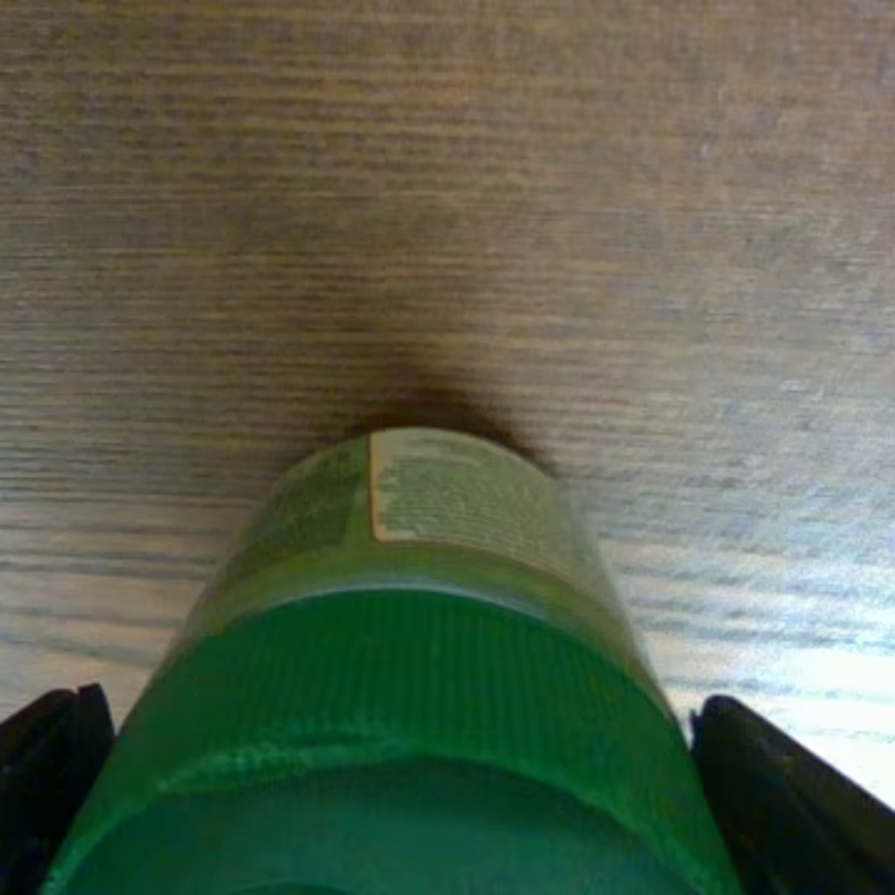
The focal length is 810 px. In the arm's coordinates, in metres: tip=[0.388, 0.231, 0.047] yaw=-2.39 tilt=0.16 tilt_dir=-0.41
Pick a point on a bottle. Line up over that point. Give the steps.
Bottle: at (411, 650)
Where the gripper would land: (398, 556)
Offset right in the picture ≈ 0.004 m
Offset up in the picture ≈ 0.021 m, ignoring height (the point only appears below the landing spot because of the viewpoint)
Picture right, in the arm's axes = (cos(yaw), sin(yaw)) = (cos(-2.39), sin(-2.39)) = (-0.731, -0.683)
Picture up, in the arm's axes = (-sin(yaw), cos(yaw)) = (0.683, -0.731)
Move = offset right * picture right + offset up * picture up = 0.004 * (-0.731, -0.683) + 0.021 * (0.683, -0.731) = (0.011, -0.018) m
New position = tip + move = (0.388, 0.231) + (0.011, -0.018) = (0.399, 0.213) m
Length of the move = sqrt(0.011^2 + (-0.018)^2) = 0.021 m
Lined up to begin with (within 0.02 m)? 0.021 >= 0.02, so no
